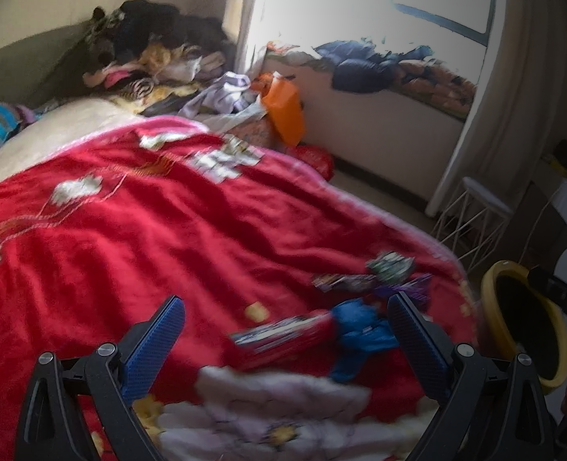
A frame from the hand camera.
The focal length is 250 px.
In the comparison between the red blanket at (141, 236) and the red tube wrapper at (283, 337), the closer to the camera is the red tube wrapper.
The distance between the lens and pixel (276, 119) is 132.7 cm.
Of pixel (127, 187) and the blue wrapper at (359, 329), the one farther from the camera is pixel (127, 187).
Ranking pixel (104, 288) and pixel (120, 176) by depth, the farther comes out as pixel (120, 176).
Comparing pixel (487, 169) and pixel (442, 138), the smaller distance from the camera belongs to pixel (487, 169).
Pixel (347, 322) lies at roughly 19.1 cm from the camera.
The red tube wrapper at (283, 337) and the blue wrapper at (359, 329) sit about 6.6 cm from each other.
